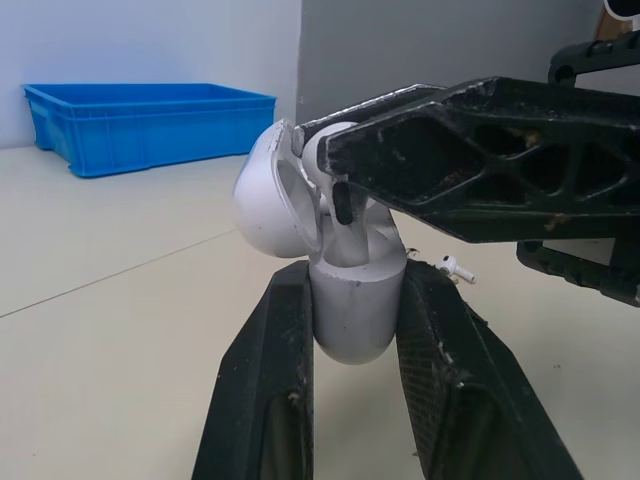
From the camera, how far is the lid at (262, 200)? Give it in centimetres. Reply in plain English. 6.7 cm from the camera.
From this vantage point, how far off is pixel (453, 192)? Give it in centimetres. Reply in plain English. 6.7 cm from the camera.
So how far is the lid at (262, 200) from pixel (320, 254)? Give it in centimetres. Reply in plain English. I'd say 1.8 cm.
